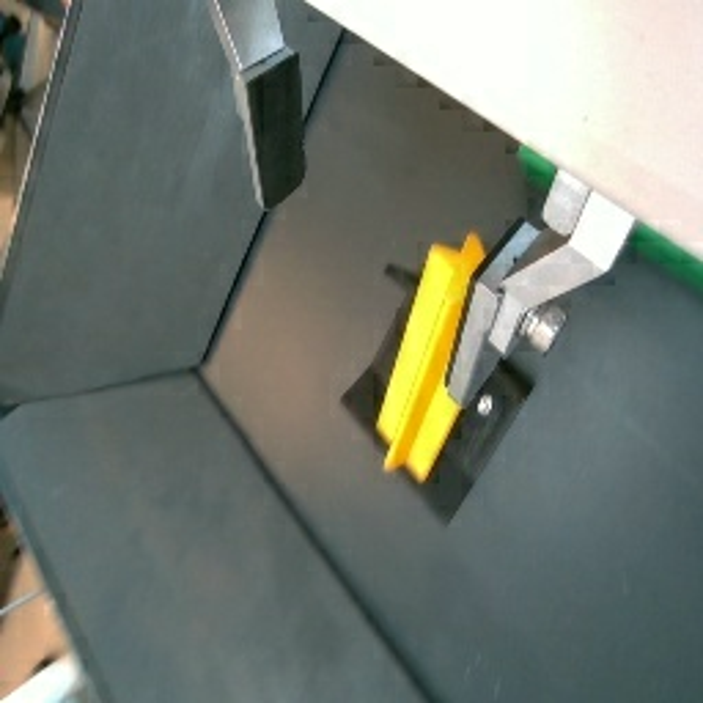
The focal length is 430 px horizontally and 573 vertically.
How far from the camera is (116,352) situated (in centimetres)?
48.4

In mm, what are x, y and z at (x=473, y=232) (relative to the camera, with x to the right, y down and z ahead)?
(110, -75, 361)

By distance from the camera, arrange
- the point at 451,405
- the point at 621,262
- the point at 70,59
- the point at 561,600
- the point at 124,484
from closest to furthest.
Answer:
1. the point at 451,405
2. the point at 621,262
3. the point at 561,600
4. the point at 70,59
5. the point at 124,484

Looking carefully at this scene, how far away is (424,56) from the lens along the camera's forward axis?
0.284 feet

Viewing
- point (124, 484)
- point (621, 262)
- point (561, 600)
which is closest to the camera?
point (621, 262)

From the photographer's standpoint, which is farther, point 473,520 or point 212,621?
point 212,621

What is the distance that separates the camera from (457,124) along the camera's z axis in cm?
36.5

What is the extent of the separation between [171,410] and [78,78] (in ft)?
0.866

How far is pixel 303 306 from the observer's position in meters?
0.442

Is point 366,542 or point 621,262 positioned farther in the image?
point 366,542

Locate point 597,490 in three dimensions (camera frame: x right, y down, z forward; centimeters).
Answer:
(19.3, 7.9, 32.3)

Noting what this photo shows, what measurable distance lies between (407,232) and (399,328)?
2.59 inches

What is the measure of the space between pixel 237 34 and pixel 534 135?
9.7cm

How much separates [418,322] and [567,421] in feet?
0.470

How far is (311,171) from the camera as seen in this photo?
432mm

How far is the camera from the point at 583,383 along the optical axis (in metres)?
0.325

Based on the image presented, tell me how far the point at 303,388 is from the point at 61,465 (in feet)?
0.885

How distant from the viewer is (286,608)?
40.7 cm

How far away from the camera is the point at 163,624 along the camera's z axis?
15.63 inches

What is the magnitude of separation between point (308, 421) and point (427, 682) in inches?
8.39

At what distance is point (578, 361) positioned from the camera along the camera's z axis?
12.87 inches

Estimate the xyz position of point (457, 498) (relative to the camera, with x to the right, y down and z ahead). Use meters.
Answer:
(0.093, 0.090, 0.350)

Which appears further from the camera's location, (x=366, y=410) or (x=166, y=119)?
(x=166, y=119)
